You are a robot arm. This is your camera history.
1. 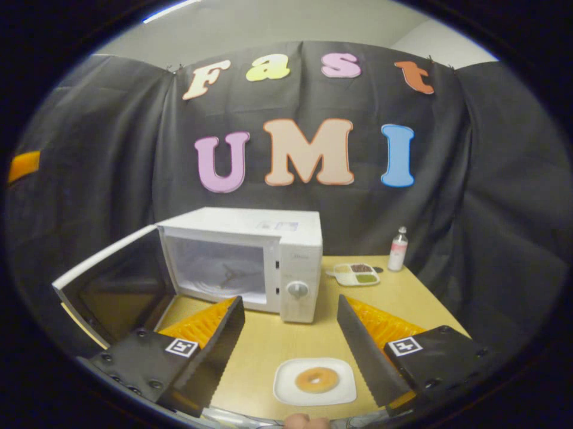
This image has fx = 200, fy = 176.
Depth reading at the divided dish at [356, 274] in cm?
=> 62
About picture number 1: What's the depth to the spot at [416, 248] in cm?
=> 77
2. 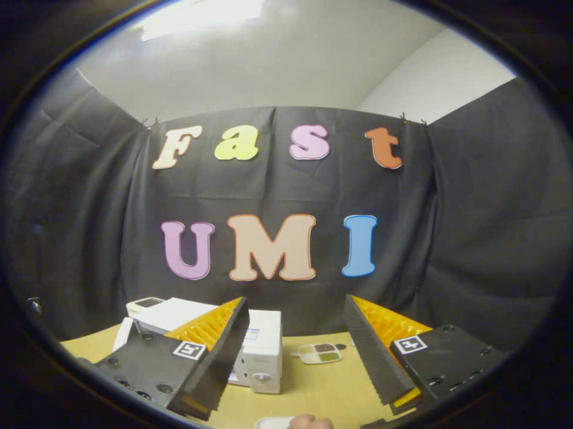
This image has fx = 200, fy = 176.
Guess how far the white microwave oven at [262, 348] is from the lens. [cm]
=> 32
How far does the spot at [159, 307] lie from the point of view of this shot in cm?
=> 45
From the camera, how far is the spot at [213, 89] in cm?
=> 173
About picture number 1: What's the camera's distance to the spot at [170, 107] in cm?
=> 73
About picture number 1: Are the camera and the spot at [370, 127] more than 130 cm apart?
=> no
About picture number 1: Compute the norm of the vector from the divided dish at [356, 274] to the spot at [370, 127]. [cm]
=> 67
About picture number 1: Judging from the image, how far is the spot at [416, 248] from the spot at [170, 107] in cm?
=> 151
